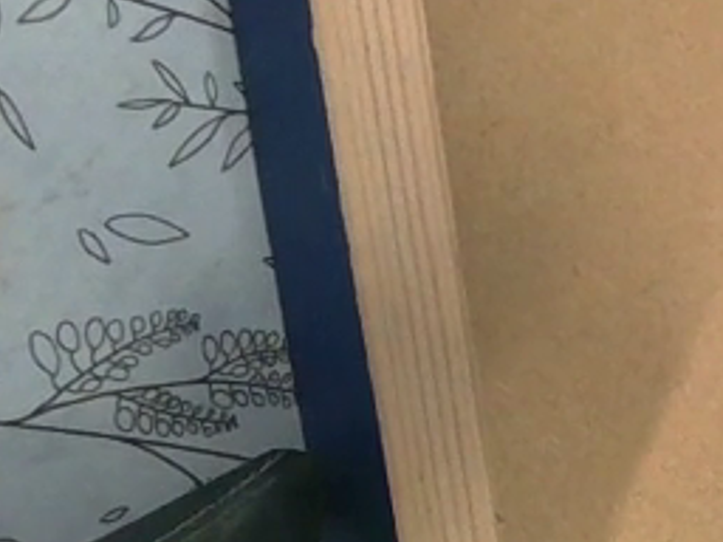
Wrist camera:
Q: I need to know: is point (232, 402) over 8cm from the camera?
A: yep
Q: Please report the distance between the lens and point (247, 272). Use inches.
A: roughly 6.2in
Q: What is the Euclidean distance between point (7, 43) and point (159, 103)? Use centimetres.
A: roughly 1.7cm
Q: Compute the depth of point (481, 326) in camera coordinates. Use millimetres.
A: roughly 162mm
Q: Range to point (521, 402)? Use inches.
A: roughly 6.5in
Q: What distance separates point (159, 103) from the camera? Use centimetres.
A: roughly 15.2cm
